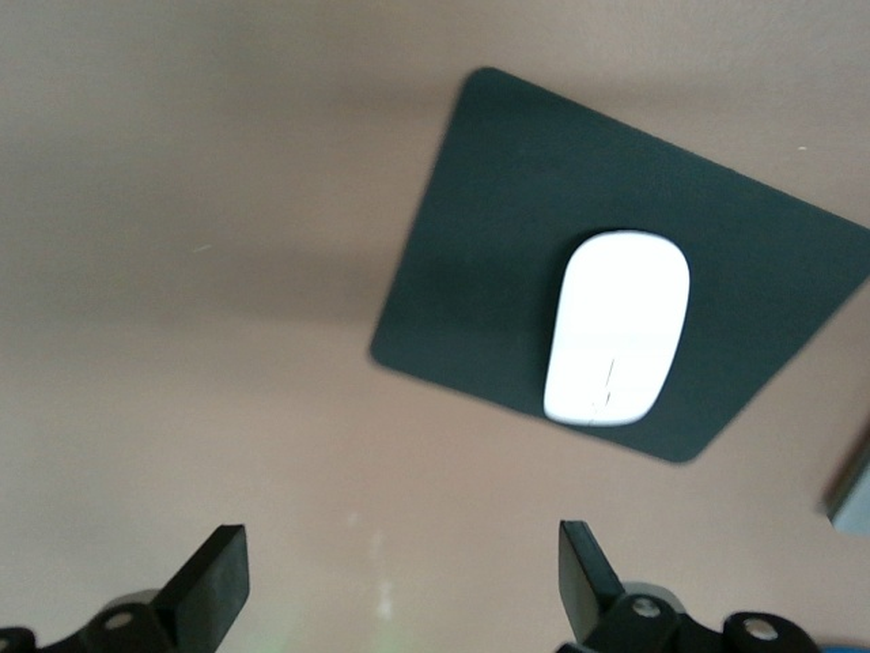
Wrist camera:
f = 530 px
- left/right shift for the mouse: right: 94 mm
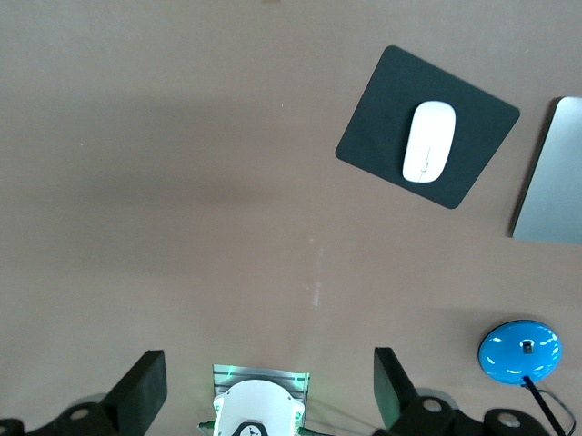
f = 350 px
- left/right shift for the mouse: right: 197 mm
